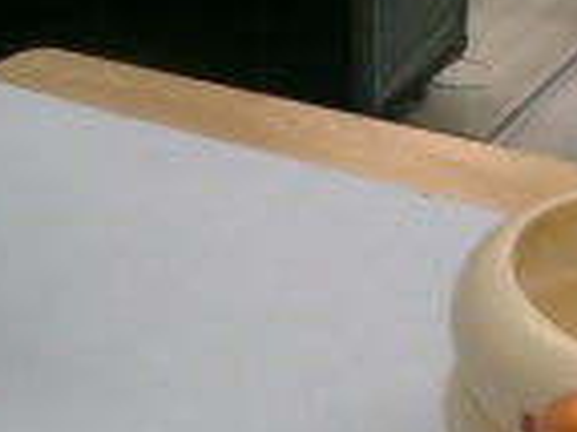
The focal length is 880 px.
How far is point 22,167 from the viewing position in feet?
1.595

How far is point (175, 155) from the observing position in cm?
49.1

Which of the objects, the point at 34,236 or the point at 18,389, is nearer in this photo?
the point at 18,389

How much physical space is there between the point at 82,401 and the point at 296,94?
1.386 metres

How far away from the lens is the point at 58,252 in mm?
413

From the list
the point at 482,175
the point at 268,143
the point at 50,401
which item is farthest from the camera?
the point at 268,143

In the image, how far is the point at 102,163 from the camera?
48.8 centimetres

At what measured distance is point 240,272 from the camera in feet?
1.288

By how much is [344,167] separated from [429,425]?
0.225m

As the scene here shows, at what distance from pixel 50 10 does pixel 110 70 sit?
103.8 centimetres

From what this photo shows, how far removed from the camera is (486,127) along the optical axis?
1990 millimetres

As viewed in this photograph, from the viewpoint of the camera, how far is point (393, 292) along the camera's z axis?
375mm

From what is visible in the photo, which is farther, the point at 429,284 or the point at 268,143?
the point at 268,143

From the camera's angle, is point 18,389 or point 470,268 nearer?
point 470,268

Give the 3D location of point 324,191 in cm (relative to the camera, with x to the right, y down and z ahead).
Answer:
(1.7, -1.2, 44.9)

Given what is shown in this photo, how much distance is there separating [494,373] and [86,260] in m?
0.246

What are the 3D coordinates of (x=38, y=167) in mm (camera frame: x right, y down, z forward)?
(-142, -27, 486)

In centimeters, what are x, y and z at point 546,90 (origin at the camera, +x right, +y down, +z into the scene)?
(60.6, -29.6, 213.7)

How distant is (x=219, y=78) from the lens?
1652mm

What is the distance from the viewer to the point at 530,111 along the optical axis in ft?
6.753

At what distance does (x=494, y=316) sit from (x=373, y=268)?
0.181 metres

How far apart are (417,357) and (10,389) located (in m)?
0.158

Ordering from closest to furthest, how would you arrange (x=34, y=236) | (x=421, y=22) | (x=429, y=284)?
(x=429, y=284) → (x=34, y=236) → (x=421, y=22)
